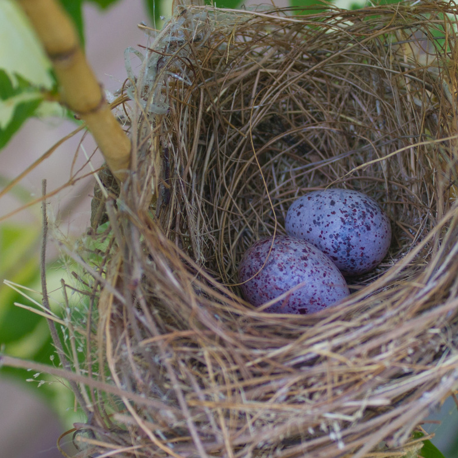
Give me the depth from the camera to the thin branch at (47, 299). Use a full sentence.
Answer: From where the picture was taken, the thin branch at (47, 299) is about 12.3 centimetres away.
